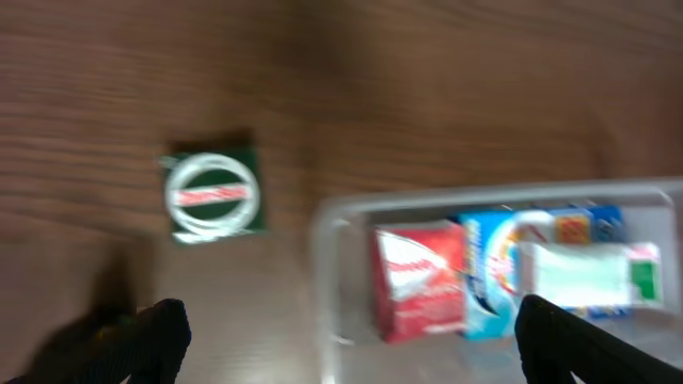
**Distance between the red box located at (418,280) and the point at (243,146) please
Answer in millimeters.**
166 mm

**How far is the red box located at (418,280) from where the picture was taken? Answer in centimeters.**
24.4 cm

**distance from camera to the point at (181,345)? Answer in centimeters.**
9.4 cm

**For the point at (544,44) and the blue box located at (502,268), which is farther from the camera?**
the point at (544,44)

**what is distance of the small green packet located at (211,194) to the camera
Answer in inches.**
9.4 in

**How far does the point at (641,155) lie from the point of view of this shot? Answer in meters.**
0.376 m

